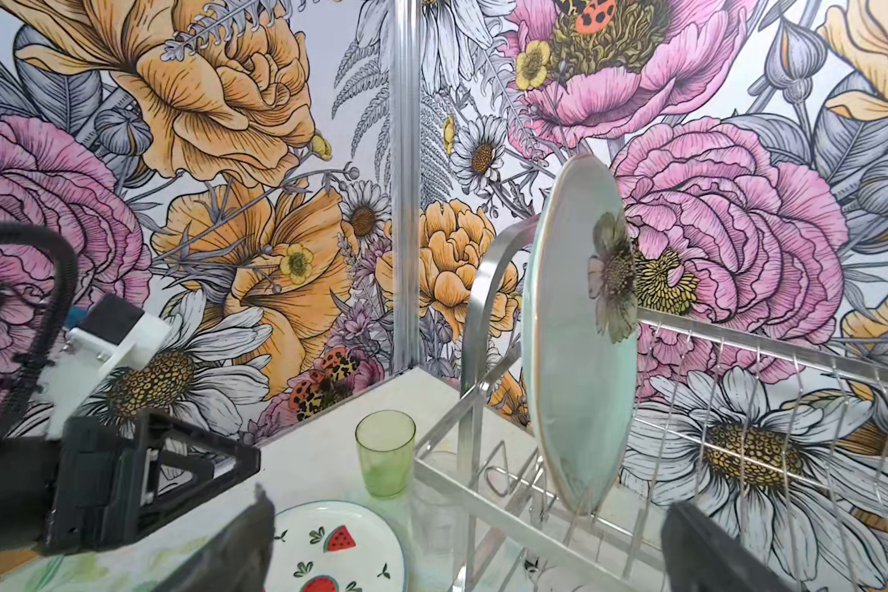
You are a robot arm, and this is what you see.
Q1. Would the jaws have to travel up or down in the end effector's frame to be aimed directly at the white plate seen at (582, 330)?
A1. down

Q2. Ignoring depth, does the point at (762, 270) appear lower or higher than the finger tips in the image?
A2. higher

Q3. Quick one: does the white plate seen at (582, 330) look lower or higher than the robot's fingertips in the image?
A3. higher

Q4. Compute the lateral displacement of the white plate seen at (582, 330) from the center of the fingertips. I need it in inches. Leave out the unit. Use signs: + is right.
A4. 2.8

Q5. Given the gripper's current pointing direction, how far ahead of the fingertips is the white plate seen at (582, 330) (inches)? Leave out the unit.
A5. 5.8

